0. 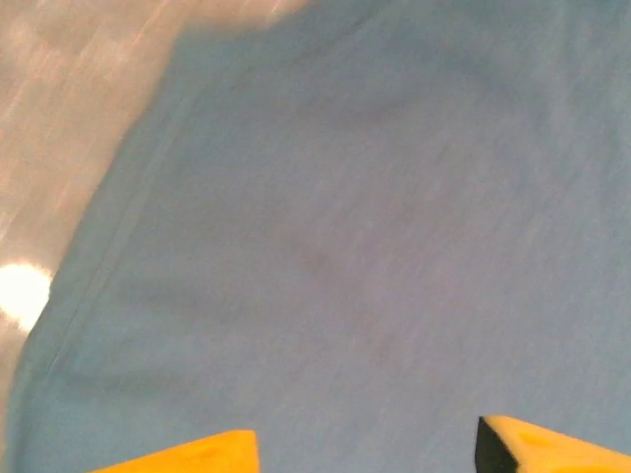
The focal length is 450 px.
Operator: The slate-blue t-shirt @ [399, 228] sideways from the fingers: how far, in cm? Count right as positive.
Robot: 1.6
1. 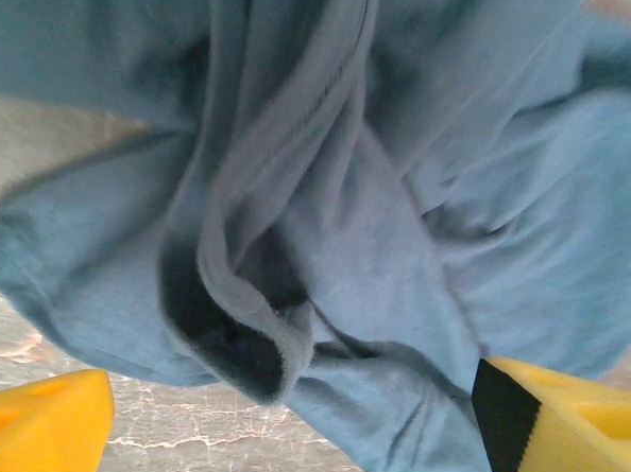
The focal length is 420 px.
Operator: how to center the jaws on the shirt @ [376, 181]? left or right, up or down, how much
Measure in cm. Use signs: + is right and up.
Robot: (3.1, 2.0)
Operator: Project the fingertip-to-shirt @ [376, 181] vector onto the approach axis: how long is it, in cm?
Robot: 7.6
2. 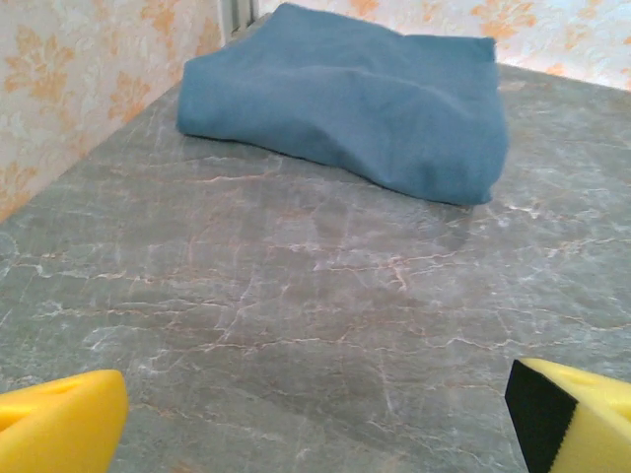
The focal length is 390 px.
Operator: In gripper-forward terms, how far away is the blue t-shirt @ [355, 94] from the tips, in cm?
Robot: 20.3
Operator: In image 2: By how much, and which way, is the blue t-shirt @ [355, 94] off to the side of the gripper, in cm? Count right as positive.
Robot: 2.5
